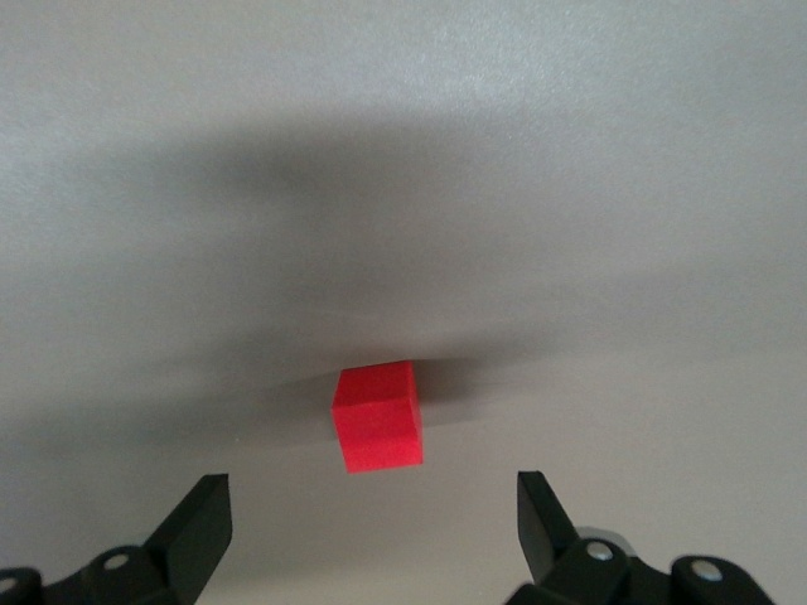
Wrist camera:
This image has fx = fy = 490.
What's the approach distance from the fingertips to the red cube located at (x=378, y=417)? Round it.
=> roughly 0.05 m
